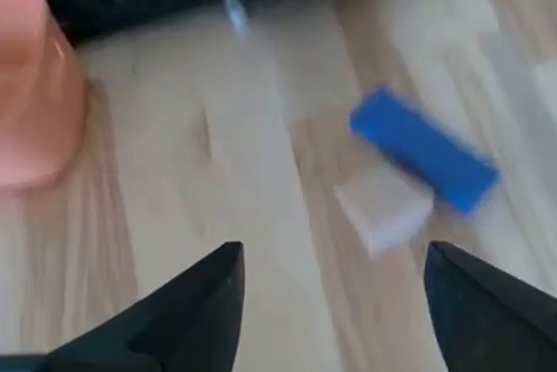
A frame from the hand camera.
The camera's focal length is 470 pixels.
[request] Reading the image line by line, starting at the top like a page of text, which of the pale tan wooden block seen at column 383, row 211 or the dark blue block seen at column 424, row 148 comes later?
[reply] the pale tan wooden block
[request] Suppose another picture is butted against this photo's right edge. Is the pale tan wooden block seen at column 383, row 211 nearer that shared border than the opposite edge?
[reply] yes
[request] Trimming one side off the image so that the dark blue block seen at column 424, row 148 is cut out, which side goes, the left or right?
[reply] right
